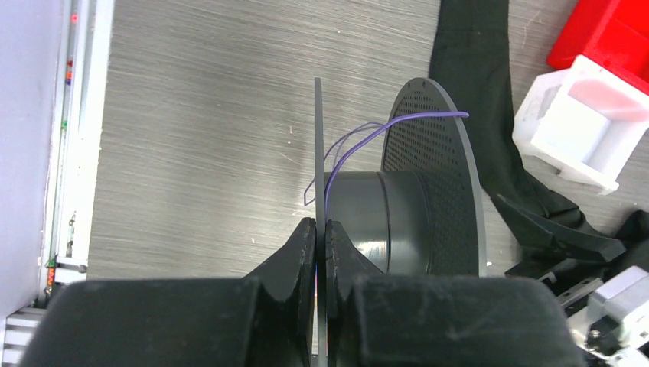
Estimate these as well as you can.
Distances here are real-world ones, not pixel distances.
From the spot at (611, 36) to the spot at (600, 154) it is 0.17 m.
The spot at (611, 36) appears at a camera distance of 0.47 m.
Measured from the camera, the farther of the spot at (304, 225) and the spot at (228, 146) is the spot at (228, 146).
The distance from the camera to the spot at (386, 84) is 0.46 m.
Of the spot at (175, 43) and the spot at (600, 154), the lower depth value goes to the spot at (175, 43).
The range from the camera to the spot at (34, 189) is 0.46 m.
